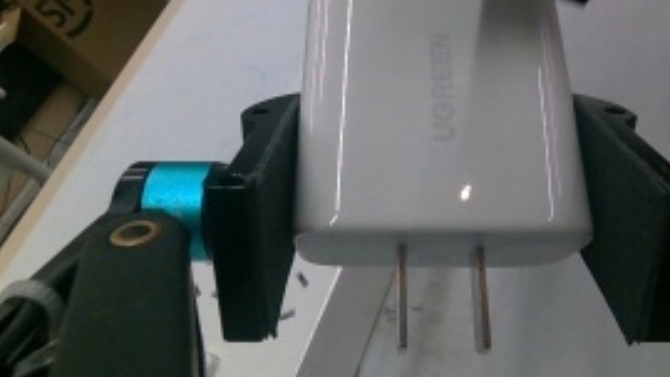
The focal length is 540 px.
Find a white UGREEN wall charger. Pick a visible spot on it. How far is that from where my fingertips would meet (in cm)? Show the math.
Where the fingertips would meet: at (430, 167), depth ≈ 11.4 cm
White UGREEN wall charger: at (440, 162), depth ≈ 9.4 cm
Ahead = object depth − fingertip depth = 9.4 − 11.4 = -2.0 cm
Right of the fingertips ≈ 0.0 cm
Down from the fingertips ≈ -0.2 cm
Distance = √(ahead² + right² + down²) = √((-2.0)² + 0.0² + (-0.2)²) = 2.0 cm
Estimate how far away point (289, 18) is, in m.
0.42
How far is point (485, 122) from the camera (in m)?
0.10
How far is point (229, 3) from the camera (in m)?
0.51
